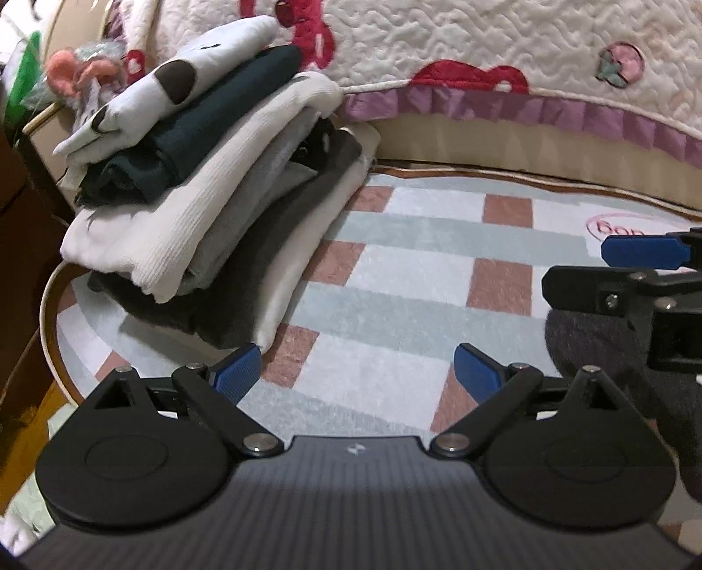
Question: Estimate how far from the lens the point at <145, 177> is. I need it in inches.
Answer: 8.0 inches

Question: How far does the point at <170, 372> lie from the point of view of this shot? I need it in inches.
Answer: 13.4 inches

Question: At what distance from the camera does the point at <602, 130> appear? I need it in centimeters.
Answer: 32.6 centimeters

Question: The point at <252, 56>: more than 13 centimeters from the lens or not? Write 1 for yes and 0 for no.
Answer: 1

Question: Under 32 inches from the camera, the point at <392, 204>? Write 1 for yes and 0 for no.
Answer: 1

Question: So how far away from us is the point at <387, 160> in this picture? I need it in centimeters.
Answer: 55.0 centimeters

